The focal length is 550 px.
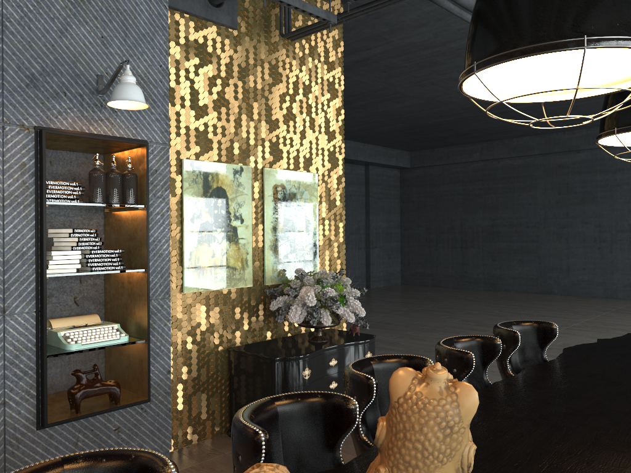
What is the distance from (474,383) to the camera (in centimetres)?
309

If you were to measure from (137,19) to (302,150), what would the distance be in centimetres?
204

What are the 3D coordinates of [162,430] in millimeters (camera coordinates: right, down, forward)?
(-1099, 1436, 3937)

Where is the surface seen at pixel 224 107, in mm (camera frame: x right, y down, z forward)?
(-781, -1061, 4694)

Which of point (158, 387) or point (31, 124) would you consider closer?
point (31, 124)

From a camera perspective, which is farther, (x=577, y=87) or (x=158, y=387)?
(x=158, y=387)

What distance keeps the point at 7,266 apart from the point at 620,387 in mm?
3401

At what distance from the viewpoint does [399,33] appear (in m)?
7.21

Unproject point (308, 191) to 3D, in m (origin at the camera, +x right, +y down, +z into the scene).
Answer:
(-0.07, -0.39, 5.40)

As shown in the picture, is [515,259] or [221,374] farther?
[515,259]

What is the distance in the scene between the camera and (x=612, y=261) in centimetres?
1373

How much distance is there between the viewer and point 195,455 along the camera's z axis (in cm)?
420

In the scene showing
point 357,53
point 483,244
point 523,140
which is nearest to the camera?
point 357,53

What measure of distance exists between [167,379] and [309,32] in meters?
3.16

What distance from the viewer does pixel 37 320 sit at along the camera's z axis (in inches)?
131

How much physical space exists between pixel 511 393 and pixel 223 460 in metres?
2.40

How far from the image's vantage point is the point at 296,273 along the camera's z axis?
5.01 metres

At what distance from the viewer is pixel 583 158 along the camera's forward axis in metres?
14.2

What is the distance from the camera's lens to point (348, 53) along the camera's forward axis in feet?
26.2

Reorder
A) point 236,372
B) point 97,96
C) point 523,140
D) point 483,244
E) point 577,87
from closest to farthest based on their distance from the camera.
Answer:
point 577,87, point 97,96, point 236,372, point 523,140, point 483,244

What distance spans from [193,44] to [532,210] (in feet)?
41.9

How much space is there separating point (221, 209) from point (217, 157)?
45cm

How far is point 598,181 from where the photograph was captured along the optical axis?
549 inches
